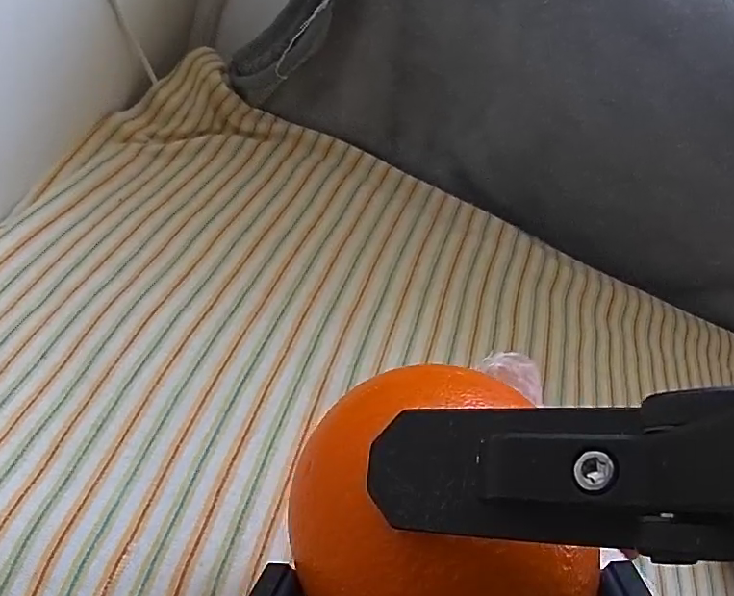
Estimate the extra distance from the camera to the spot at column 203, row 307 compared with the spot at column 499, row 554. about 13.9 cm
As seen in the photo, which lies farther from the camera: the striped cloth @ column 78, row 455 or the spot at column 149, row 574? the striped cloth @ column 78, row 455
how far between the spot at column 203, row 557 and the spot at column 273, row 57 about 25.2 cm
